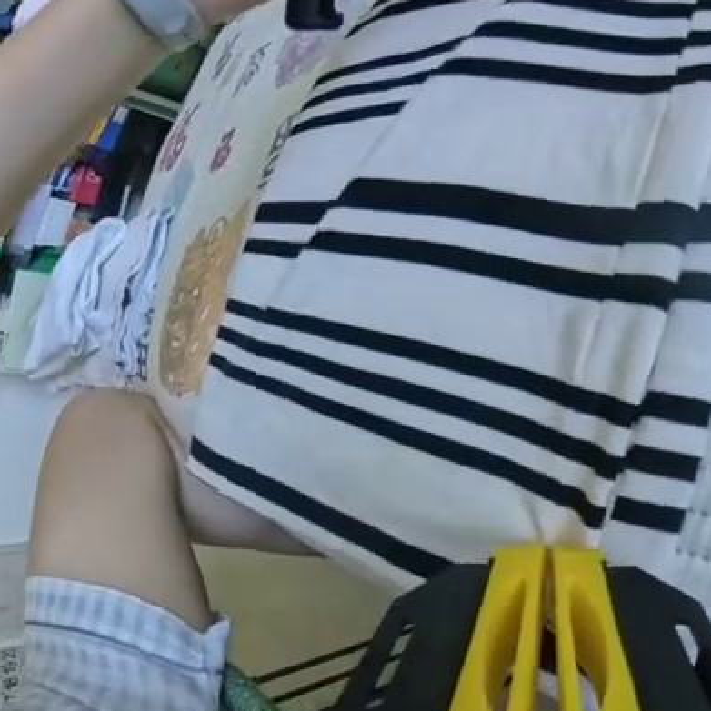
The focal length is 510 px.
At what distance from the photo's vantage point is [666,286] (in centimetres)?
15.7

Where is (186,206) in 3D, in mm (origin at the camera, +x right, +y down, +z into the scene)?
(-222, -199, 685)

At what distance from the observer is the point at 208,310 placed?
1.754 feet

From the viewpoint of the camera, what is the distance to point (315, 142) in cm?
33.3

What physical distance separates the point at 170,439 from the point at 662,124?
0.589 meters

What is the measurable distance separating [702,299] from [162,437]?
59.7 cm

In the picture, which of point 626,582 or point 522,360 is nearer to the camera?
point 626,582

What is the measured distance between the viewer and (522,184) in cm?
20.7

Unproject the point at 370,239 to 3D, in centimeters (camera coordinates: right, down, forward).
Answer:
(0.5, -5.8, 26.7)

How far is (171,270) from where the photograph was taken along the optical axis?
66.8cm

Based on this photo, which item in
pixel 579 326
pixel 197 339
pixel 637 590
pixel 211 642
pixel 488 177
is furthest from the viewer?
pixel 197 339

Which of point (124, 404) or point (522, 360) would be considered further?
point (124, 404)

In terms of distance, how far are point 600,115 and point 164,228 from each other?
2.144 feet

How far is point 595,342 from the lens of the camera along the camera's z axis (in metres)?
0.171

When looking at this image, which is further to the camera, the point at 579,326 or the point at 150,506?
the point at 150,506

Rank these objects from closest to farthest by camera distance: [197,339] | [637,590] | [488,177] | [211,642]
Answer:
[637,590]
[488,177]
[211,642]
[197,339]

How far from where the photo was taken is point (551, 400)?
17.8cm

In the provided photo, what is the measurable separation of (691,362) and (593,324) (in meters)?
0.038

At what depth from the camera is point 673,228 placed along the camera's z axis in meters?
0.159

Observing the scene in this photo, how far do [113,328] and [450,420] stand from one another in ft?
2.047

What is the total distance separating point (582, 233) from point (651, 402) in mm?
70

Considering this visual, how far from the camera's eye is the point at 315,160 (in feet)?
1.071

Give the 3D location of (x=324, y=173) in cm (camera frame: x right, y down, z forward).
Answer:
(-2.3, -10.7, 31.5)
